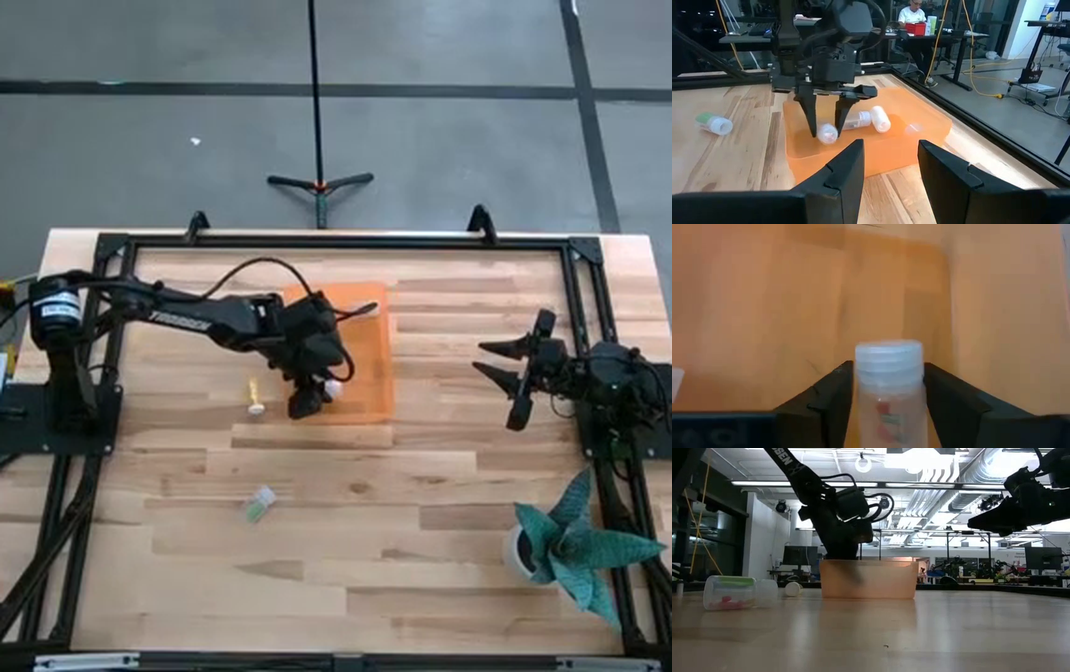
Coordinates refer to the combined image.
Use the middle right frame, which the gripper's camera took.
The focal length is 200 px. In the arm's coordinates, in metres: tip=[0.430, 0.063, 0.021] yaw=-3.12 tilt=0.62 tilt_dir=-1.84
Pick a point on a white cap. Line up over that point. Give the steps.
White cap: pixel (888, 387)
Where the gripper would land: (891, 373)
Error right in the picture: about -0.006 m
Error up in the picture: about -0.007 m
Picture right, in the arm's axes = (cos(yaw), sin(yaw)) = (cos(-3.12), sin(-3.12)) = (-1.000, -0.022)
Picture up, in the arm's axes = (-sin(yaw), cos(yaw)) = (0.022, -1.000)
Move = error right * picture right + error up * picture up = -0.006 * (-1.000, -0.022) + (-0.007) * (0.022, -1.000) = (0.006, 0.007) m
New position = tip + move = (0.430, 0.063) + (0.006, 0.007) = (0.436, 0.070) m
Length of the move = sqrt(0.006^2 + 0.007^2) = 0.009 m
Lined up already (within 0.02 m)? 0.009 < 0.02, so yes
